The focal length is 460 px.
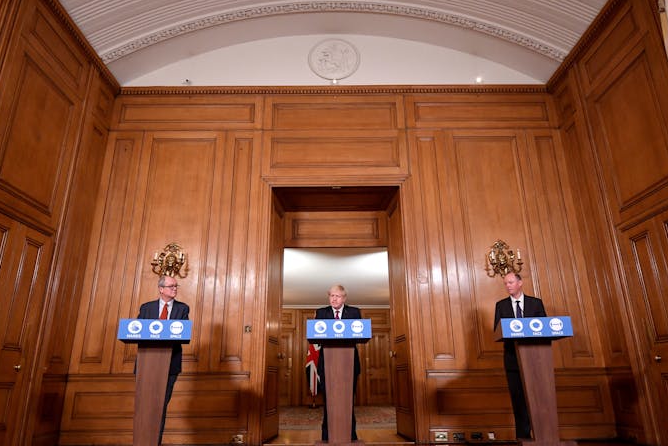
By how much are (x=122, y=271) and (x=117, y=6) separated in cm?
275

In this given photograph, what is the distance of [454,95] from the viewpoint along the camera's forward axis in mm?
5451

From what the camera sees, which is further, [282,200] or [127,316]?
[282,200]

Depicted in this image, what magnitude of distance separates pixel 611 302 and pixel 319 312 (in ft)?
9.24

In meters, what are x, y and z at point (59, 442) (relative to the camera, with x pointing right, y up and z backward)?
(-2.56, -2.04, -4.19)

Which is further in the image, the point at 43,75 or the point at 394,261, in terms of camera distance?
the point at 394,261

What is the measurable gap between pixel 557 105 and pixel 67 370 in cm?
600

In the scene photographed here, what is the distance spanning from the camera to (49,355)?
4094 mm

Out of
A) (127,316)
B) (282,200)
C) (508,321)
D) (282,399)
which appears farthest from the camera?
(282,399)

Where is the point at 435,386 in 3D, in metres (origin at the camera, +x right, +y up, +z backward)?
(0.99, -1.59, -4.39)

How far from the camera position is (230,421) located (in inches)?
169

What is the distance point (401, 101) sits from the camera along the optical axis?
5418 millimetres

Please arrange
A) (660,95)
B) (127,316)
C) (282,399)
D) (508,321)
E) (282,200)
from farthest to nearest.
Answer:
(282,399), (282,200), (127,316), (660,95), (508,321)

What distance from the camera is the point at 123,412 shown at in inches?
169

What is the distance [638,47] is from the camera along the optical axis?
4.02 m

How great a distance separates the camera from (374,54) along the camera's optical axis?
222 inches

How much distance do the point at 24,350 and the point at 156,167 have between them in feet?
7.34

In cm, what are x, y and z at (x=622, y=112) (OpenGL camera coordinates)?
(266, 102, -423)

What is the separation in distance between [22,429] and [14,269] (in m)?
1.32

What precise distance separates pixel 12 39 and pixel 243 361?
3.42 m

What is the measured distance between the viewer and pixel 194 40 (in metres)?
5.49

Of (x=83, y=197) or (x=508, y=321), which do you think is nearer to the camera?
(x=508, y=321)

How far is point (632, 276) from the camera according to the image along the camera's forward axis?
405cm
